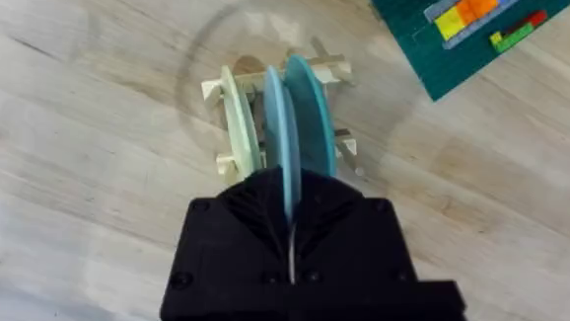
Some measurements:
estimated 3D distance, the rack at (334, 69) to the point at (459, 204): 20.5 cm
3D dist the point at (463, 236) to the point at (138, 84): 35.7 cm
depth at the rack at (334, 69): 28.3 cm
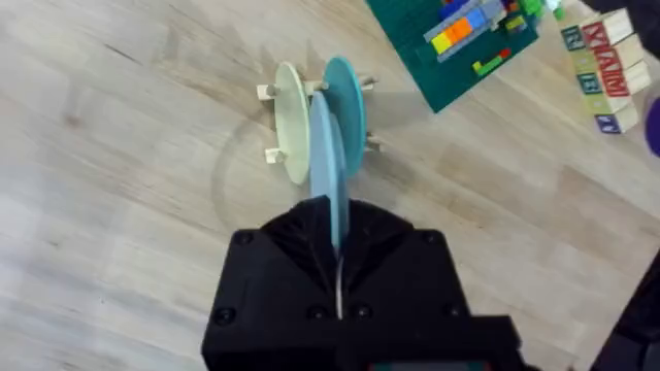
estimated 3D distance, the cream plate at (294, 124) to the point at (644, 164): 49.5 cm
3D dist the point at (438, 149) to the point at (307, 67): 18.4 cm
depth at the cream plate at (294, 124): 34.5 cm
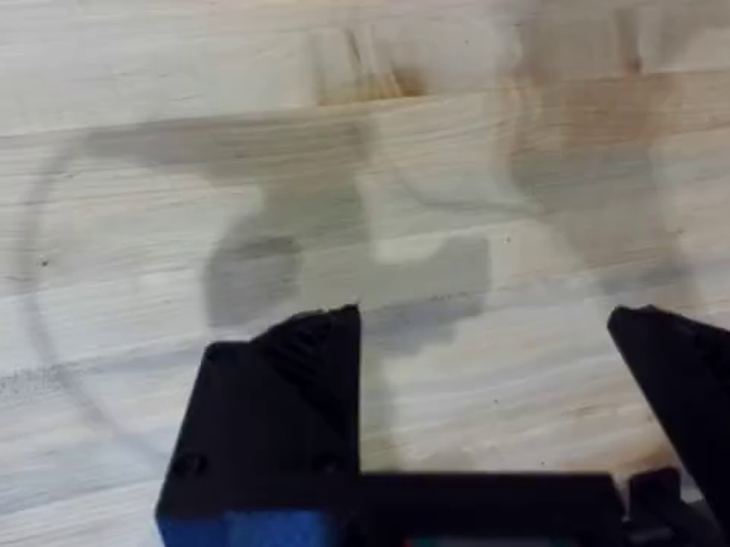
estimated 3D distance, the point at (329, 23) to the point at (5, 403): 31.0 cm
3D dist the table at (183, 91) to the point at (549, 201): 25.9 cm
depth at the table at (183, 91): 33.5 cm
